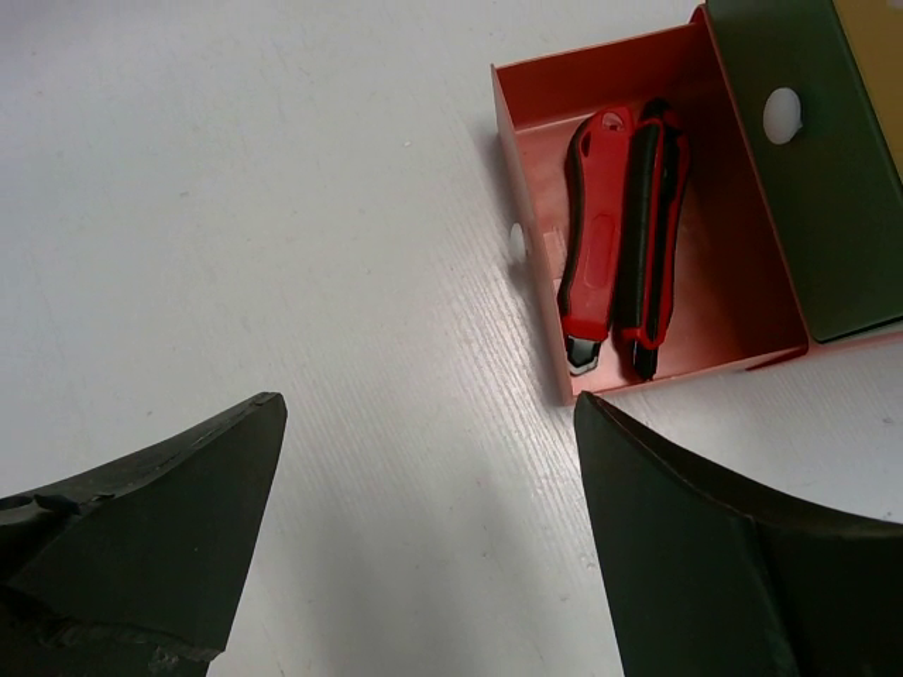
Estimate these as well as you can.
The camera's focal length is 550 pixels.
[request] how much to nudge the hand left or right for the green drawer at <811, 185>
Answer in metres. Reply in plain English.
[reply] Lining my fingers up with the green drawer at <811, 185> takes a sideways move of 0.15 metres to the right.
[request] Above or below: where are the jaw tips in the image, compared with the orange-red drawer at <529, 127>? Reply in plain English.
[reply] In the image, the jaw tips are below the orange-red drawer at <529, 127>.
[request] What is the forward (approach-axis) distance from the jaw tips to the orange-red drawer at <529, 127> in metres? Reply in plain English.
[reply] Counting only the direction the gripper points, the orange-red drawer at <529, 127> is ahead of the jaw tips by 0.25 metres.
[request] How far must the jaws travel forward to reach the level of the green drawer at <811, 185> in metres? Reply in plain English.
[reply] The along-axis distance from the fingertips to the green drawer at <811, 185> works out to 0.11 metres.
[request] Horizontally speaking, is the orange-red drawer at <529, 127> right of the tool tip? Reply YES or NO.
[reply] YES
